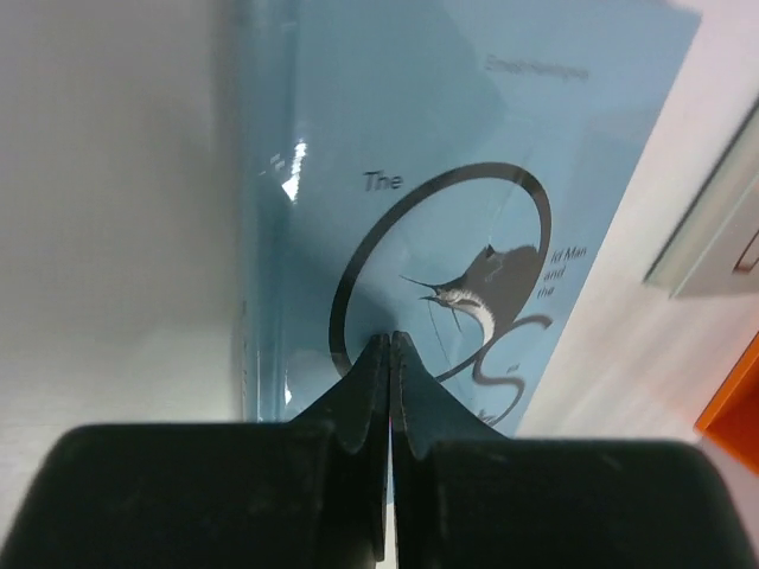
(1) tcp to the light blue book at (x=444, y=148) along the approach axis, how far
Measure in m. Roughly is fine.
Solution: about 0.03 metres
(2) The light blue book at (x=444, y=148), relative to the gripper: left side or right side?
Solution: right
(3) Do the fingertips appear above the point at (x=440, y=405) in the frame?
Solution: yes
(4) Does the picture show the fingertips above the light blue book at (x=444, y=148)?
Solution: no
